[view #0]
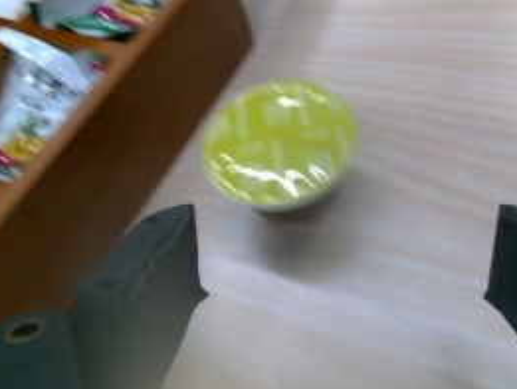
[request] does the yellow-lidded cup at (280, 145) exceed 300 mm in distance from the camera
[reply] No.
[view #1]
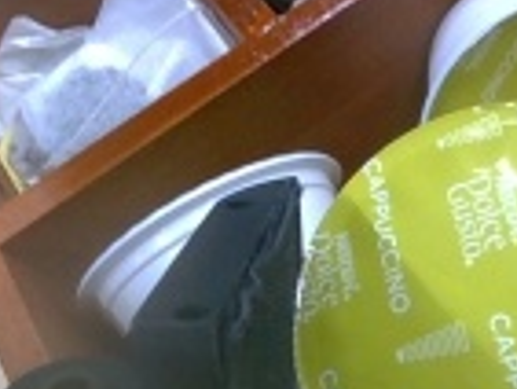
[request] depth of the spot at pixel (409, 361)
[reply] 86 mm.
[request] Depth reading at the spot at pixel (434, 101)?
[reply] 137 mm.
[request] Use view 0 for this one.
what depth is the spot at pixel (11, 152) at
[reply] 163 mm.
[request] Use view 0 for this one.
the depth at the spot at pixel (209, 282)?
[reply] 166 mm.
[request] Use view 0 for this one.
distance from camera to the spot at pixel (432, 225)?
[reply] 154 mm.
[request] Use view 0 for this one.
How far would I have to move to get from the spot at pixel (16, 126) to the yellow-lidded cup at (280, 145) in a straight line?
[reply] 108 mm.
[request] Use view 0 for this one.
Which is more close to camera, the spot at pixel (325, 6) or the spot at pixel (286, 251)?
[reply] The spot at pixel (286, 251).
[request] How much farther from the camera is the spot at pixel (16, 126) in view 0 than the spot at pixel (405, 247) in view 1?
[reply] 92 mm.
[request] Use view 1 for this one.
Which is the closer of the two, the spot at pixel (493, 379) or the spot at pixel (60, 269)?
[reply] The spot at pixel (493, 379).
